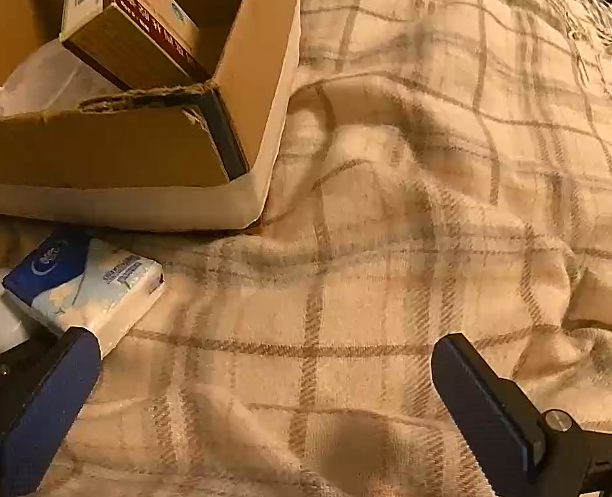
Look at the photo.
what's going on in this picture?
a two-fingered gripper is over a beige and brown plaid cloth, with an open cardboard box and a blue and white packet on the left.

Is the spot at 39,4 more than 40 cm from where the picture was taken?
No.

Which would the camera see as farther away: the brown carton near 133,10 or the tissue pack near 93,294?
The tissue pack.

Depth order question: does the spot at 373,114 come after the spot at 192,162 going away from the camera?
Yes.

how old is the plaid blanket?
can't tell from the photo

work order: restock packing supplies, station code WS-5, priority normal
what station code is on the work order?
the station code is WS-5.

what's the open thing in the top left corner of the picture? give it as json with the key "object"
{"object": "cardboard box"}

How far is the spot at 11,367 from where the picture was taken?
~13.9 cm.

